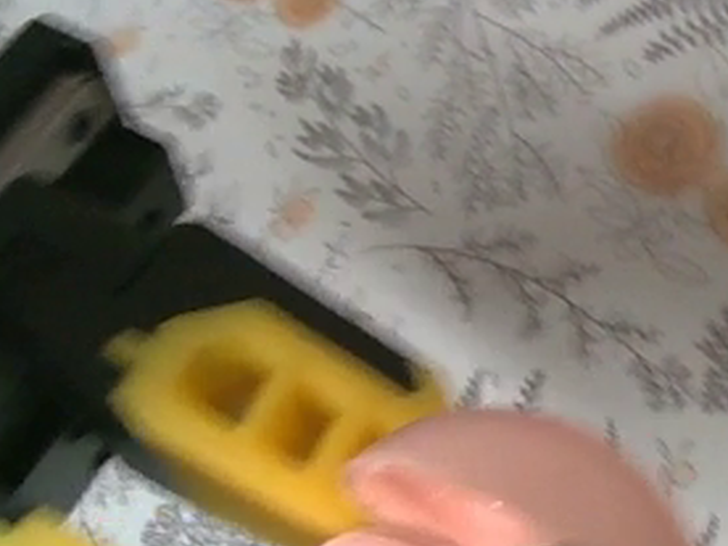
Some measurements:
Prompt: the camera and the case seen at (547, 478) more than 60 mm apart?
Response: yes

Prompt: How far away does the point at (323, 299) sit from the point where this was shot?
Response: 14.3 cm

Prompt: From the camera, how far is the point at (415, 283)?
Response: 36.6 cm

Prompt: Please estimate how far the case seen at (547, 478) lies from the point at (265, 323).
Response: 4.4 cm

